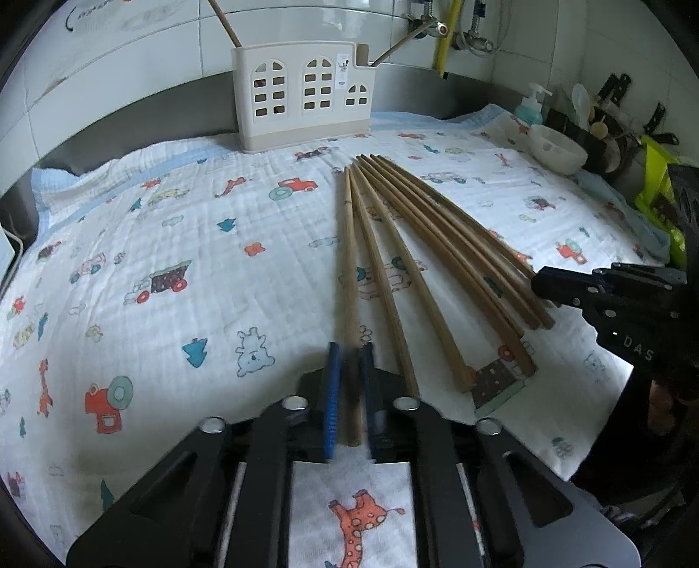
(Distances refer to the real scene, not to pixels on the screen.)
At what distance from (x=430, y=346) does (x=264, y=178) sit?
218 mm

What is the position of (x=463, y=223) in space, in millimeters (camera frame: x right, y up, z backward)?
(91, 48, -203)

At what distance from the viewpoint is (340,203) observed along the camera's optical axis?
0.707 feet

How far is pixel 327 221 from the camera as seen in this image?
0.20m

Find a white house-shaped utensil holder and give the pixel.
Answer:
(304, 94)

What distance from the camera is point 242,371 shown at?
0.389ft

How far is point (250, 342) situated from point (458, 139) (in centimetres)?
43.3

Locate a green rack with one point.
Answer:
(655,184)

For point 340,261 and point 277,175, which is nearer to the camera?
point 340,261

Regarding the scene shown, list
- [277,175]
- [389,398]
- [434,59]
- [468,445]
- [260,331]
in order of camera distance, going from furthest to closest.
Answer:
1. [434,59]
2. [277,175]
3. [260,331]
4. [389,398]
5. [468,445]

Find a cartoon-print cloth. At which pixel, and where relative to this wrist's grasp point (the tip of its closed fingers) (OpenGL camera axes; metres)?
(175, 245), offset (-0.137, 0.064, -0.045)

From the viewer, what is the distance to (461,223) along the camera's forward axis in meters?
0.20

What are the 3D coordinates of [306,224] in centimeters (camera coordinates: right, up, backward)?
(-3.4, 4.3, -19.5)

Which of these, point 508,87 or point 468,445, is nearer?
point 468,445

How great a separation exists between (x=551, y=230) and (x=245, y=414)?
0.984 feet

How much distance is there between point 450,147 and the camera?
13.52 inches

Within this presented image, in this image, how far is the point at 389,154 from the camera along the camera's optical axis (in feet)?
0.97

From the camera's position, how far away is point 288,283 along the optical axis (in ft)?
0.52

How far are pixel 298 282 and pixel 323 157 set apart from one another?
0.19m

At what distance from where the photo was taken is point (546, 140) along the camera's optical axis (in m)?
0.32
